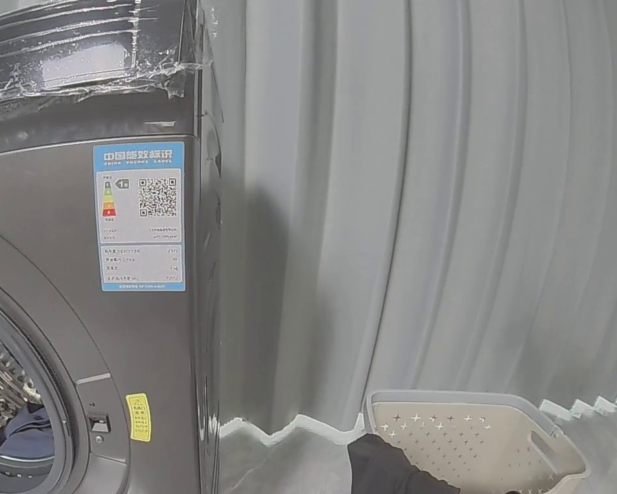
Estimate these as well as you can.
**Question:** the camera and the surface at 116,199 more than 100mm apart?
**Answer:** yes

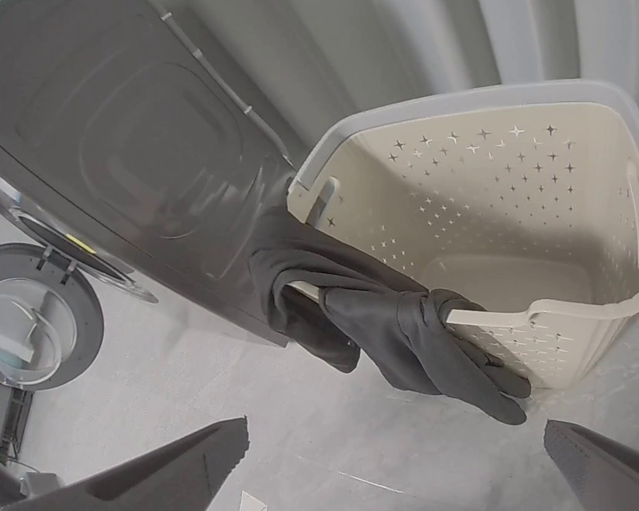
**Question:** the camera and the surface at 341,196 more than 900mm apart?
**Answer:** no

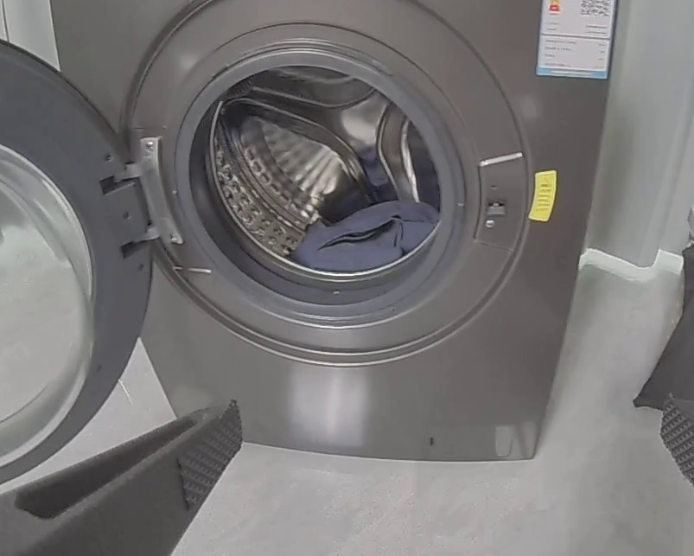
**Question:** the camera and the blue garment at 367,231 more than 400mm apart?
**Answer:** yes

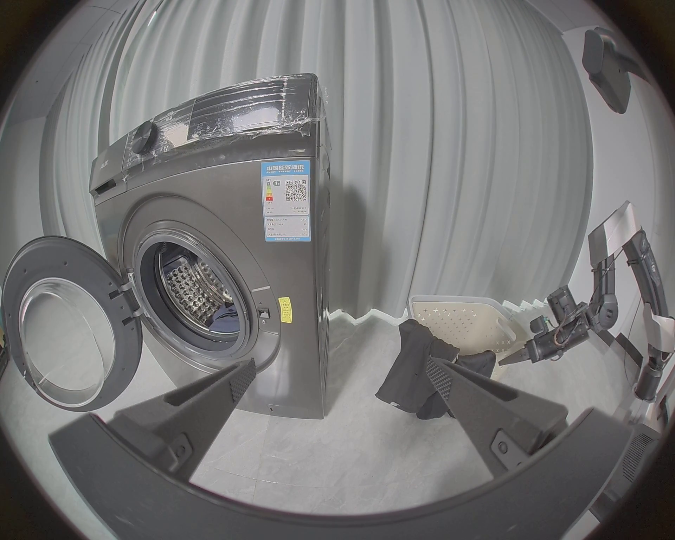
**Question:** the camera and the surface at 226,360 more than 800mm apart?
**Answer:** no

